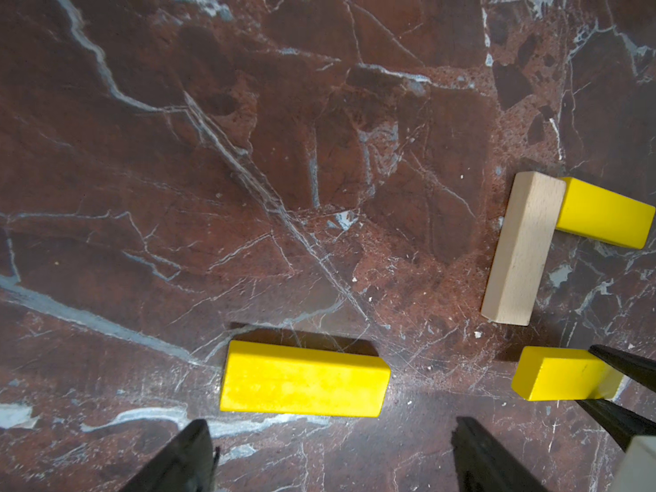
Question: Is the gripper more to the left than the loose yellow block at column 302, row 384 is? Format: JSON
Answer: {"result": false}

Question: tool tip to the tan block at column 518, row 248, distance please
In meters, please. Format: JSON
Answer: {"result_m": 0.157}

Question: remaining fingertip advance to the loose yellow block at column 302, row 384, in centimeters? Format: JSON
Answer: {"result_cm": 5.1}

